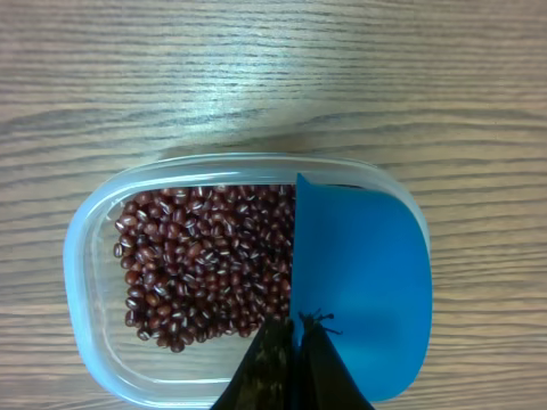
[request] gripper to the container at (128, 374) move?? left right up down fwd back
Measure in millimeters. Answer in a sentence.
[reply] The fingertips need to go 82 millimetres to the left, 74 millimetres down and 52 millimetres forward.
